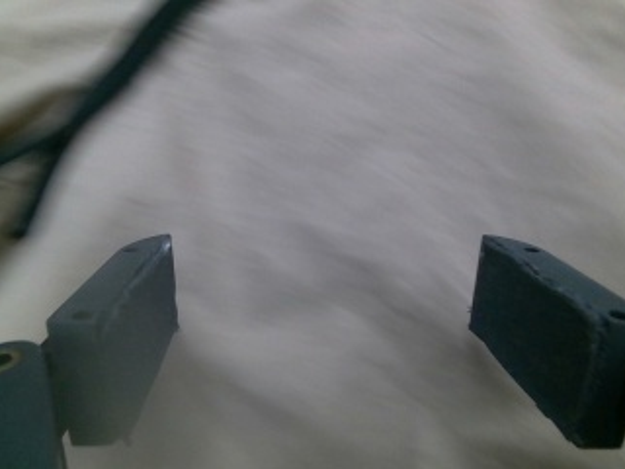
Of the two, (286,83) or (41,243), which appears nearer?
(41,243)

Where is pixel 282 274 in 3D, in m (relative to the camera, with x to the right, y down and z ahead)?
(-0.010, 0.012, 0.131)

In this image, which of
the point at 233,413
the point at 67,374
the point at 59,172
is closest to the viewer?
the point at 67,374

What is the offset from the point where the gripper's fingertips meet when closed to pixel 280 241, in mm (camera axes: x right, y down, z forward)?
(-12, -6, 23)

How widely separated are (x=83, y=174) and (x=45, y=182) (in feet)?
0.05

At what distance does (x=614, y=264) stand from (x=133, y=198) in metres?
0.16

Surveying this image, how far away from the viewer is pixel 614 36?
172mm

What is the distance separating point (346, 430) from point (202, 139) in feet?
0.35

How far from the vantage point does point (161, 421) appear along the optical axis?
11.4cm

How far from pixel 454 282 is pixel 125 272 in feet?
0.32

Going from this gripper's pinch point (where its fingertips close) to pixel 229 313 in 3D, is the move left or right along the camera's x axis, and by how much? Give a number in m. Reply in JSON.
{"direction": "left", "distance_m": 0.027}

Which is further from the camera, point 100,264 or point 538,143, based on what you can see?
point 538,143

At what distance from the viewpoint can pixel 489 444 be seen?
0.12 meters

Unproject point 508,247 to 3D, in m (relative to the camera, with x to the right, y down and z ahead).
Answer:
(0.042, 0.003, 0.093)

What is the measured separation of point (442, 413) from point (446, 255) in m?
0.05

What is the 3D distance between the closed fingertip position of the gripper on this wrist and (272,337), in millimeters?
28

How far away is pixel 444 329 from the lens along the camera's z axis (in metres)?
0.13

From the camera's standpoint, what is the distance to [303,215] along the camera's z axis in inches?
5.53

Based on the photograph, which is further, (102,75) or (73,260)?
(102,75)

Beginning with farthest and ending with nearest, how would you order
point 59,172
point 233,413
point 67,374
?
point 59,172 > point 233,413 > point 67,374

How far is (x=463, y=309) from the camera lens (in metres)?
0.13

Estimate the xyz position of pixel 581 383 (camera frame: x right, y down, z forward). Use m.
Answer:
(0.044, 0.025, 0.072)

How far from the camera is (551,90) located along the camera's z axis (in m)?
0.16

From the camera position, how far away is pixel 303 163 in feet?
0.49

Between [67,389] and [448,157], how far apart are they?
0.437ft

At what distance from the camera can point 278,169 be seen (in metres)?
0.15

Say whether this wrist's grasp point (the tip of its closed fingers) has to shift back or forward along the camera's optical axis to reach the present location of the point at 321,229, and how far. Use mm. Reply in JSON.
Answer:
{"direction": "forward", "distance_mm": 25}
